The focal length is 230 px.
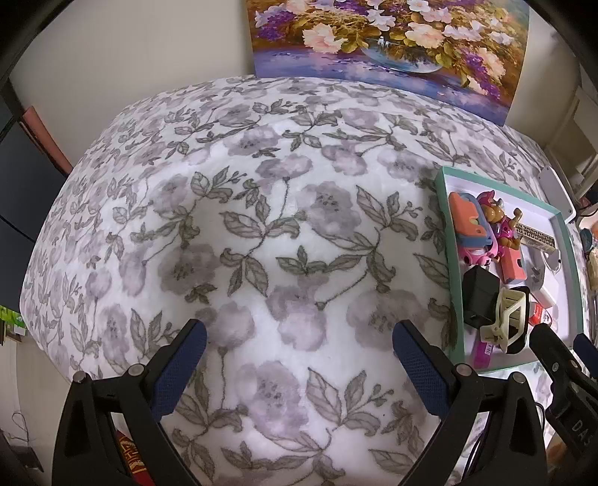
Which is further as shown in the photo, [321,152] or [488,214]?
[321,152]

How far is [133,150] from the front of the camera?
0.334 meters

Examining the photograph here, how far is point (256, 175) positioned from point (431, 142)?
0.876 ft

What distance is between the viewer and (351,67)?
33.8 centimetres

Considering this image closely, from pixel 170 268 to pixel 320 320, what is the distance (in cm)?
16.9

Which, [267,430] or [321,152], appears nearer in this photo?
[267,430]

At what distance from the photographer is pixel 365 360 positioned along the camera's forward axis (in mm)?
179

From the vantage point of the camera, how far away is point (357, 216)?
0.234 metres

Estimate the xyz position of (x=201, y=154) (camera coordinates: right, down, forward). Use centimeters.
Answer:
(-13.6, -14.4, 27.9)

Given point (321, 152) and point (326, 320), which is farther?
point (321, 152)

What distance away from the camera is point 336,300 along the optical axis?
0.202 meters

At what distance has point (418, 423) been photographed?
0.484 feet

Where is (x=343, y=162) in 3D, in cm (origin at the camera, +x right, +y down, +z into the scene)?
(5.7, -11.9, 26.6)

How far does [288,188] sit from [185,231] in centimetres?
12.9

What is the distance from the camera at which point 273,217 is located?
0.241m

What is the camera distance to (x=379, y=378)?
0.561 ft

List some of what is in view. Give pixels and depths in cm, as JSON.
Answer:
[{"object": "floral blanket", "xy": [262, 232], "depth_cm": 23.5}]

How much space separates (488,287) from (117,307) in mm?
406
